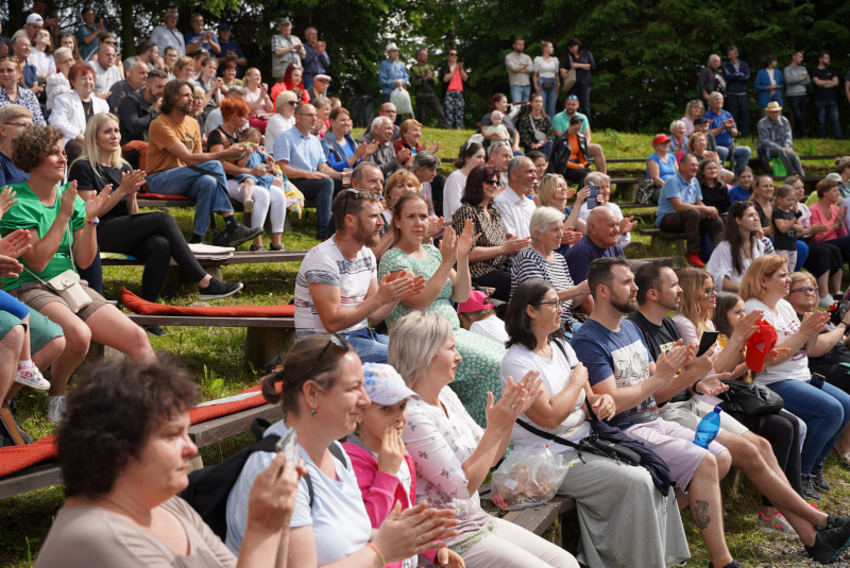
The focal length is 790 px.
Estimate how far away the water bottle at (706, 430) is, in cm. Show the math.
Edges: (718, 406), (700, 446)
True span ≈ 23.0 cm
Span in the image = √((718 − 700)² + (446 − 406)²) = 44 px
Depth = focal length × true span / span in the image = 790 × 23.0 / 44 = 413.0 cm
